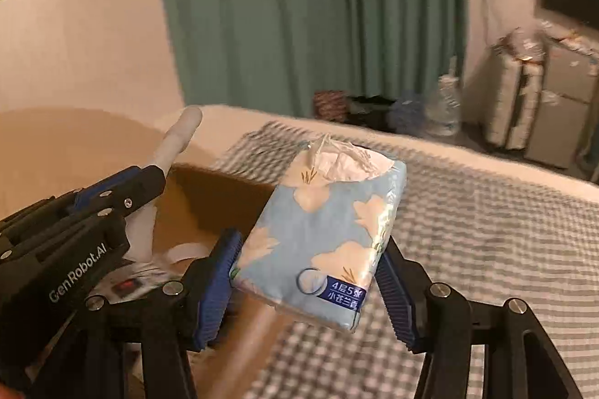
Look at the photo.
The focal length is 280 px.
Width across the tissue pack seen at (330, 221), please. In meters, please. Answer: 0.046
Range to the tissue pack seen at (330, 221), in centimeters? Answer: 9.6
